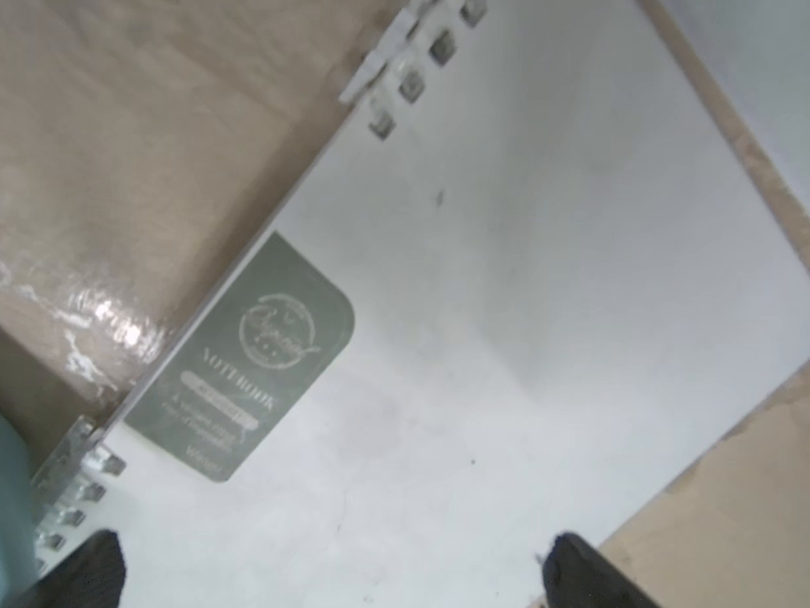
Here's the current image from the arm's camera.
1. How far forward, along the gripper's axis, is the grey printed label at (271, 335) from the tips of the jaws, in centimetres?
4 cm
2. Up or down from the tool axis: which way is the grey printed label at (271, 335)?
up
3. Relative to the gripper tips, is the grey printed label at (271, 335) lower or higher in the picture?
higher
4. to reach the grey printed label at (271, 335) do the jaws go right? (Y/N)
N
